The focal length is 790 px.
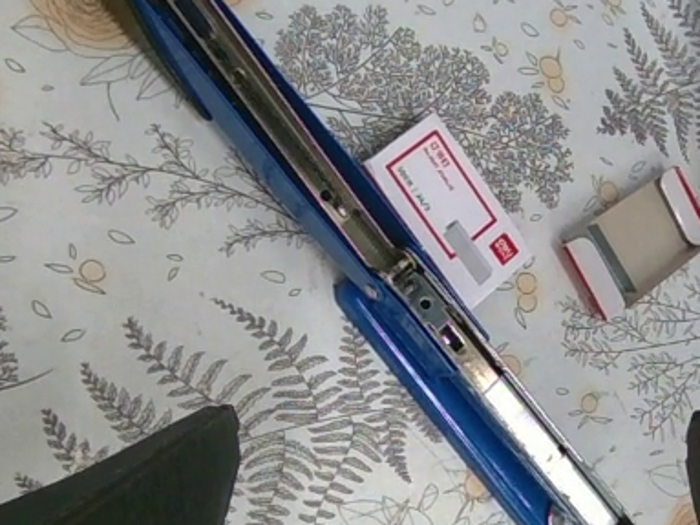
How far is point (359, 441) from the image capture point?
0.287 metres

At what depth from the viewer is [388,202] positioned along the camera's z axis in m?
0.287

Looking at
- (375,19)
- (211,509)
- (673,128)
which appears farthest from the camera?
(673,128)

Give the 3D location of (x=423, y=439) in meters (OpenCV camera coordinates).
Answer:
(0.028, 0.067, 0.294)

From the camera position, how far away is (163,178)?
28.0cm

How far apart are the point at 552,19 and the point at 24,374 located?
24.9 centimetres

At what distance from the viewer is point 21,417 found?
0.837 ft

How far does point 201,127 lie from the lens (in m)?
0.286

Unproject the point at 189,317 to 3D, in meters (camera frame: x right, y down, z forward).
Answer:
(-0.053, 0.019, 0.275)

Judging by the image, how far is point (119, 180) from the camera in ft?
0.903

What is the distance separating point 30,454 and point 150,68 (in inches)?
5.17

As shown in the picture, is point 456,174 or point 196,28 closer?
point 196,28

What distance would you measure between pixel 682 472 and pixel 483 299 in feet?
0.428

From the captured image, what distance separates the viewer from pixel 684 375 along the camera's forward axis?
33.8 cm

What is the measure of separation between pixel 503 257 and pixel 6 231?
0.170 meters

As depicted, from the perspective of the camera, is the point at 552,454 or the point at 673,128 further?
the point at 673,128

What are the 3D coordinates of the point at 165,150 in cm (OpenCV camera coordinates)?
(-6.0, -3.7, 28.1)

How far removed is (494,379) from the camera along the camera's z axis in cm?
27.8

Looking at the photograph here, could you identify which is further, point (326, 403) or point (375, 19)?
point (375, 19)

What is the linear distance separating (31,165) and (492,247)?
0.160 m

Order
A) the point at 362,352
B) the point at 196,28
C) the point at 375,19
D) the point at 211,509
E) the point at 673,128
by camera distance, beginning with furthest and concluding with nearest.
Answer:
the point at 673,128 → the point at 375,19 → the point at 362,352 → the point at 196,28 → the point at 211,509

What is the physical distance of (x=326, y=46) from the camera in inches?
12.02

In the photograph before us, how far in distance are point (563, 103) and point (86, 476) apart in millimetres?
278
